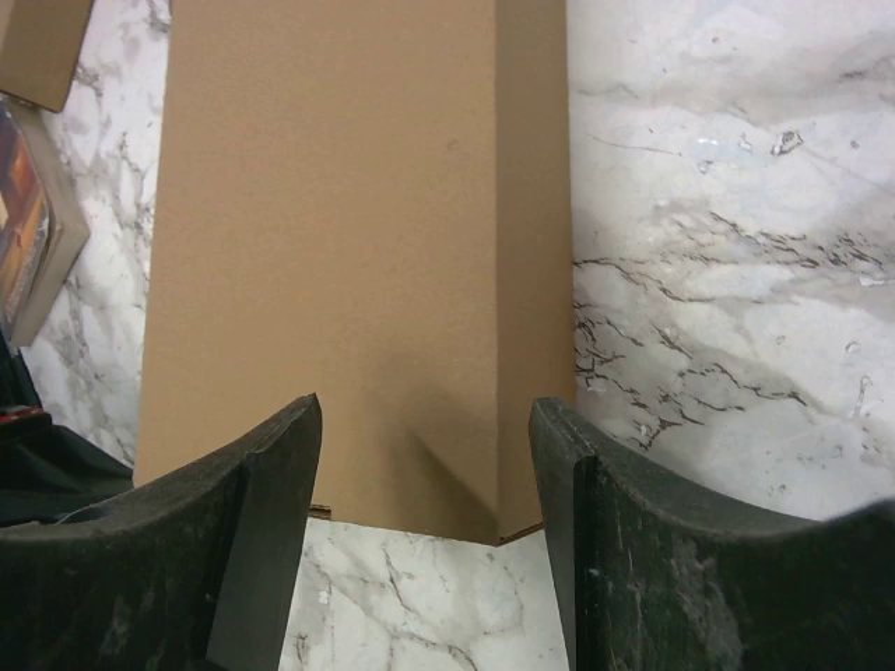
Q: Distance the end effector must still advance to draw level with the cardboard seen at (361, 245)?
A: ~2.4 inches
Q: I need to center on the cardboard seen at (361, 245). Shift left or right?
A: Left
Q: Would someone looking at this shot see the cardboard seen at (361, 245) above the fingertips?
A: Yes
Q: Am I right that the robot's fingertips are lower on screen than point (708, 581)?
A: No
